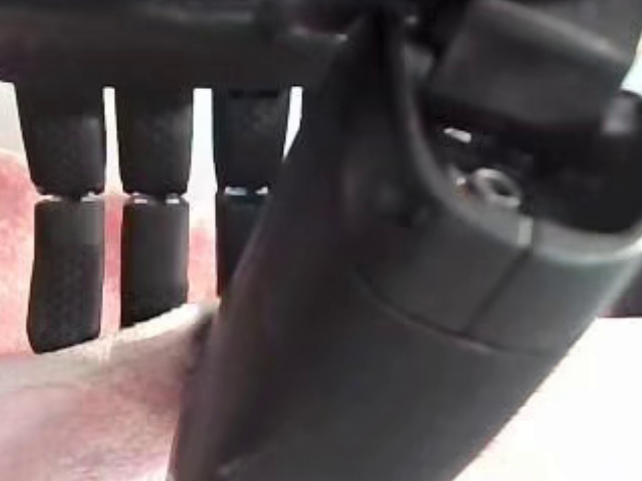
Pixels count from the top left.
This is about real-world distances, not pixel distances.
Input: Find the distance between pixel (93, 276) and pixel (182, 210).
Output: 26 millimetres
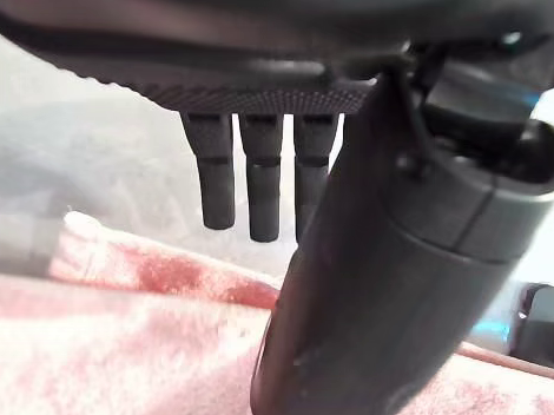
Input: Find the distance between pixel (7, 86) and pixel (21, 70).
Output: 15 millimetres
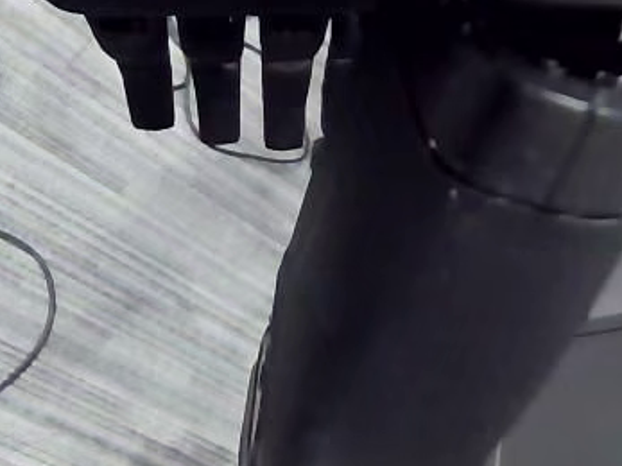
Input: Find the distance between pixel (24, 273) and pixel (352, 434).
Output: 632 millimetres
